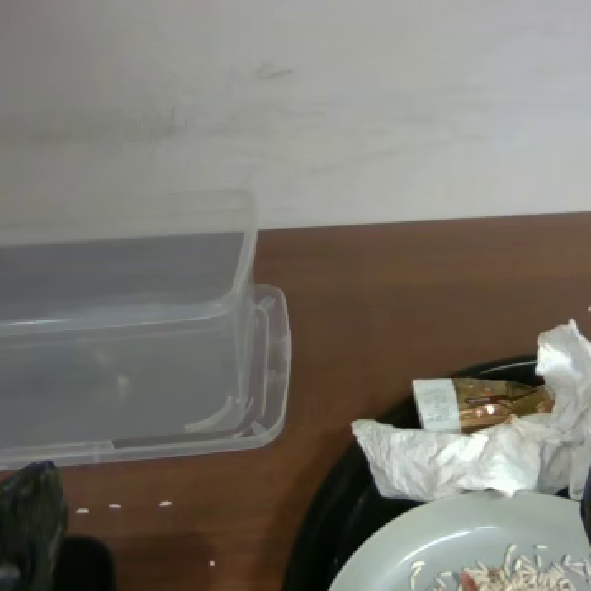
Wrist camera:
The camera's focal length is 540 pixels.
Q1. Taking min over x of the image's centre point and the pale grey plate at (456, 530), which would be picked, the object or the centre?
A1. The centre.

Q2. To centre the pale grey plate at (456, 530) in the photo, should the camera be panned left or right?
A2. Right.

